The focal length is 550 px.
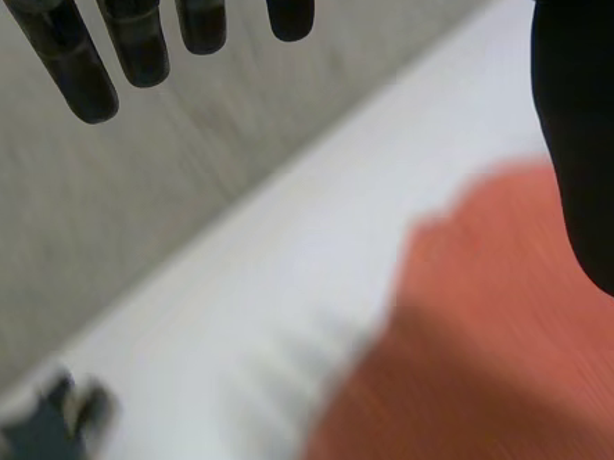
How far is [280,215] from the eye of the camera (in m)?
0.570

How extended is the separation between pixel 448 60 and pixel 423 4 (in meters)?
0.127

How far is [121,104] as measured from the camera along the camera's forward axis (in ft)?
2.004

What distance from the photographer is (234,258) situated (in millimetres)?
543

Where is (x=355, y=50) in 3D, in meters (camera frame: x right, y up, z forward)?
(0.064, 0.239, 0.728)

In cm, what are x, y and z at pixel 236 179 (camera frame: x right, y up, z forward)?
(-8.8, 6.3, 68.3)

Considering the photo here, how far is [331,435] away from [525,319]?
0.367 ft

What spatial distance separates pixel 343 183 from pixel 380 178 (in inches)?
2.00

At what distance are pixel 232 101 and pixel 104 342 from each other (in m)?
0.316

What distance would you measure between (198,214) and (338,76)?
0.259 meters

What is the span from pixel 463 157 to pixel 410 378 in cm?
22.5

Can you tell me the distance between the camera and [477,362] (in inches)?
10.15

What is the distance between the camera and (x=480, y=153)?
0.429 metres

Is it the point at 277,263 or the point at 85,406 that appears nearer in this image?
the point at 85,406

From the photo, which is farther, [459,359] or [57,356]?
[57,356]

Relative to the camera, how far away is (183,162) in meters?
0.651

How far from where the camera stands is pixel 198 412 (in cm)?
35.0

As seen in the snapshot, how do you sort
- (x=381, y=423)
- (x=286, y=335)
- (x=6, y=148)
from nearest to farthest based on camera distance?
(x=381, y=423) → (x=286, y=335) → (x=6, y=148)

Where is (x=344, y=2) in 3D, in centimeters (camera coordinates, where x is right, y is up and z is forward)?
(4.9, 29.6, 71.2)

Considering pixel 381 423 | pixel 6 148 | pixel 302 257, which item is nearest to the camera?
pixel 381 423

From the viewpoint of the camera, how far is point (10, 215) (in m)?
0.578

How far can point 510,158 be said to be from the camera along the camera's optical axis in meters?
0.393

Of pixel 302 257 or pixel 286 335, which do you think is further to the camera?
pixel 302 257
